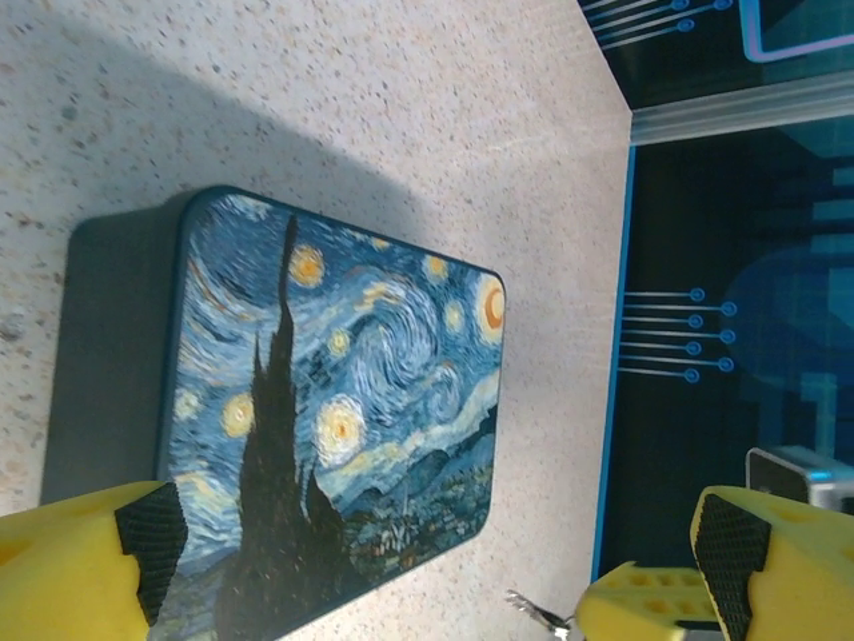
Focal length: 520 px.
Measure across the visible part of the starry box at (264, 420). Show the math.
True size ≈ 18.1 cm
Opposite edges: (53, 398), (494, 445)
Size in the image = sqrt((494 - 53)^2 + (445 - 398)^2) = 443 px
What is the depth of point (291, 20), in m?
0.24
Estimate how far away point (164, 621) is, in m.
0.12
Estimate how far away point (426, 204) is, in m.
0.33
